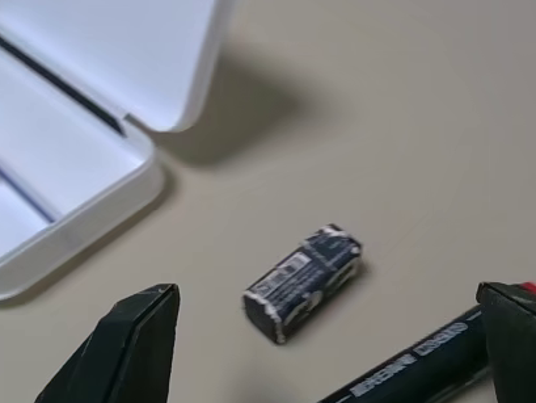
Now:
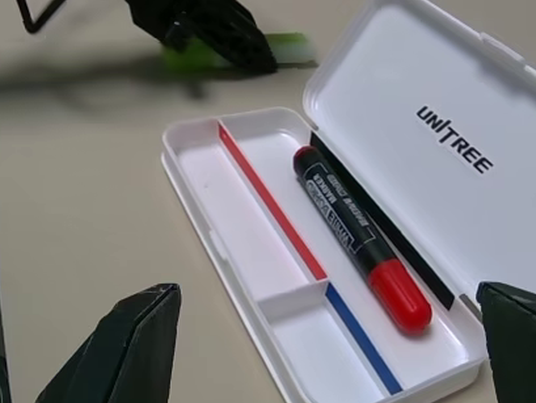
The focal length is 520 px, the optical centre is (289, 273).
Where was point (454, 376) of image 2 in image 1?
[123, 188]
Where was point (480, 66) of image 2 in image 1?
out of view
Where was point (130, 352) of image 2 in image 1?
on the gripper
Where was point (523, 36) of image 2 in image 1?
out of view
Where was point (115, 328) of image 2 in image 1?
on the gripper
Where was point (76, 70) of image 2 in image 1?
out of view
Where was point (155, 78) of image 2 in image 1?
out of view
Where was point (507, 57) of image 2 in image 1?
out of view
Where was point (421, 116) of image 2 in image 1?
out of view
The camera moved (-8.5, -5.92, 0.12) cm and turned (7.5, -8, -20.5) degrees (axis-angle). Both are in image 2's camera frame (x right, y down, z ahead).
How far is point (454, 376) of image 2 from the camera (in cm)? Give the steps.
In image 1: (123, 188)
Lens distortion: small
Corrected for the turn = (123, 188) rotated by (-7.5, 8, 20.5) degrees = (227, 219)
Shift in x = 227 - 454 = -227 px
Pixels from centre = 227 - 289 = -62 px
Depth = (focal length * move right - pixels from centre * move ahead) / shift = (520 * (-8.5) - (-62) * 0.12) / (-227) = (-4420 - (-7.44)) / (-227) = -4412.56 / (-227) = 19.4 cm
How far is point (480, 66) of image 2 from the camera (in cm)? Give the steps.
In image 1: out of view, so can't triangulate
Depth by eye ~ 24.5 cm
